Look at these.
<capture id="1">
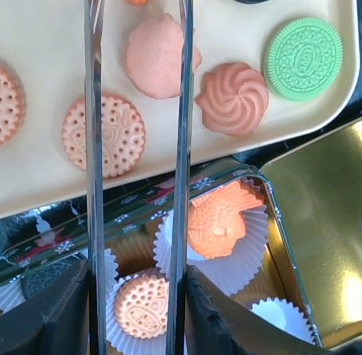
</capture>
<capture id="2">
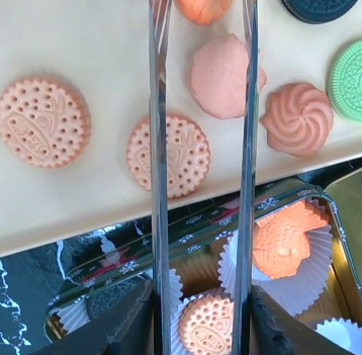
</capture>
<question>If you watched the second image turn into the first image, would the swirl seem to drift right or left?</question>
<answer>Left.</answer>
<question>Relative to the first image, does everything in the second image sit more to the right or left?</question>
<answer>Right.</answer>
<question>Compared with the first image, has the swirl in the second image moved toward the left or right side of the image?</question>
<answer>Right.</answer>
